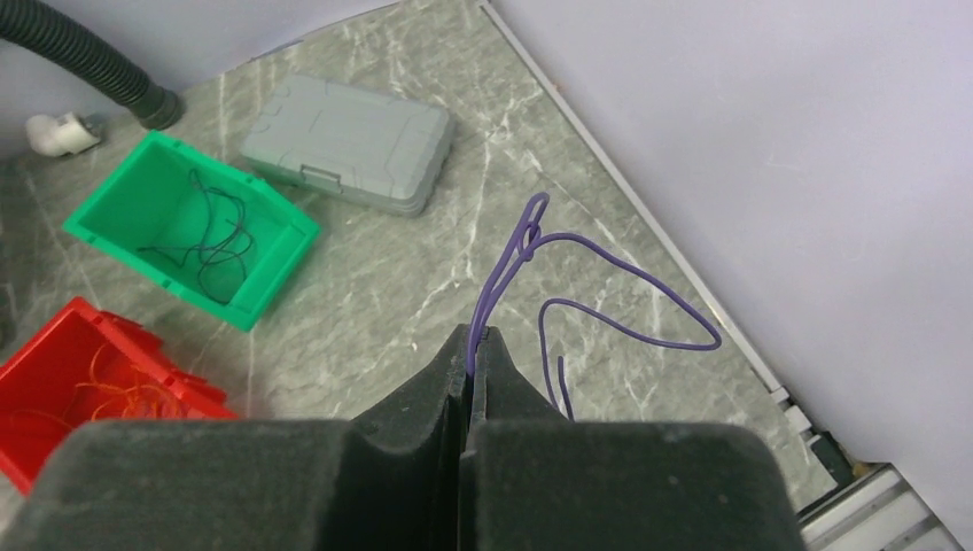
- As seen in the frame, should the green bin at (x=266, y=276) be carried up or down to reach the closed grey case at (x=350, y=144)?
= up
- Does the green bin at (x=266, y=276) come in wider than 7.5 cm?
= yes
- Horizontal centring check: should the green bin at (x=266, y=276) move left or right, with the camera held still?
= right
